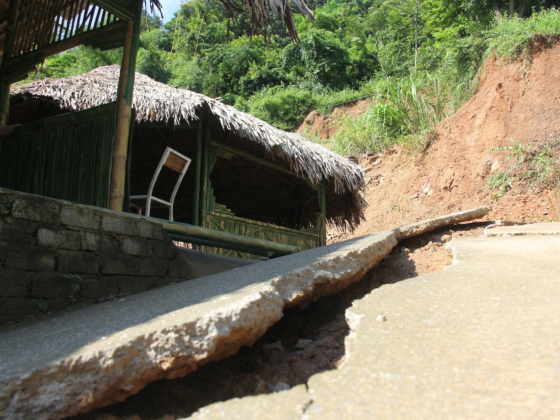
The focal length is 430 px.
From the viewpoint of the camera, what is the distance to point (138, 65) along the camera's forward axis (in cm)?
2295

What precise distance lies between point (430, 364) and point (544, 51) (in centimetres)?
1302

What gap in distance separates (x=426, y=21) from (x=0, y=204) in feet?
69.1

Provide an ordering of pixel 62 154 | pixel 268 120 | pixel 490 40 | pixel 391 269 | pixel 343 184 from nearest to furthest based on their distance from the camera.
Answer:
pixel 391 269 < pixel 62 154 < pixel 343 184 < pixel 490 40 < pixel 268 120

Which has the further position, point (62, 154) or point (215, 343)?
point (62, 154)

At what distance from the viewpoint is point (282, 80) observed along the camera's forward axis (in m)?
22.6

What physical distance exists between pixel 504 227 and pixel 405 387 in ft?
10.9

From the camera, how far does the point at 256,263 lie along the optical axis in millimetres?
3672

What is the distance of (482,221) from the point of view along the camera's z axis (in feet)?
14.7

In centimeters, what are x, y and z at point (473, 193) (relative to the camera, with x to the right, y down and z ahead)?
(505, -43, 1115)

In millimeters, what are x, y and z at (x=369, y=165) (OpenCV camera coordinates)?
(3037, -1506, 14536)

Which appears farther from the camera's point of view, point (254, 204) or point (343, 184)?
point (254, 204)

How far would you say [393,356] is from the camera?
1.57 metres

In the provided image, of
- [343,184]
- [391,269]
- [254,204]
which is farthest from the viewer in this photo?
[254,204]

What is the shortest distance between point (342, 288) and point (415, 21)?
20.1 m

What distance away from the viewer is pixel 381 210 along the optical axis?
13.2m

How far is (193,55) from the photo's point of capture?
86.2ft

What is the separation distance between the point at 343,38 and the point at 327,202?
17.7 metres

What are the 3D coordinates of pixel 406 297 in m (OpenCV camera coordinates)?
(0.63, 0.44, 2.13)

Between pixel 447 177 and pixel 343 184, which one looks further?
pixel 447 177

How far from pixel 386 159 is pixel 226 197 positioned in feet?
24.3

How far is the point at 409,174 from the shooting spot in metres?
13.2

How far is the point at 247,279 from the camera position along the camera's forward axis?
239 centimetres
